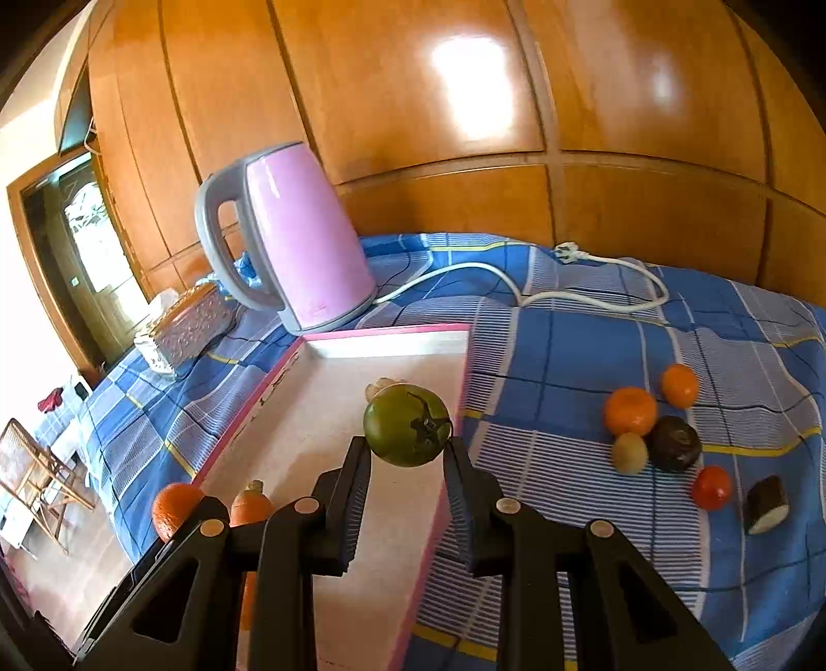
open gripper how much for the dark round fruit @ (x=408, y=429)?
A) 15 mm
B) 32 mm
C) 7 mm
B
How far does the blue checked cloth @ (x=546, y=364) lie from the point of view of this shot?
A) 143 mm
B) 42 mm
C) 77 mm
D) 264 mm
D
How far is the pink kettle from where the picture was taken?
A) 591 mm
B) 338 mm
B
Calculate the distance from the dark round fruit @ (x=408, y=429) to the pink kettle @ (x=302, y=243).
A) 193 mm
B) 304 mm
B
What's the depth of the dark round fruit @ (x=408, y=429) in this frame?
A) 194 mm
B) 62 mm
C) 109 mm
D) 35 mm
C
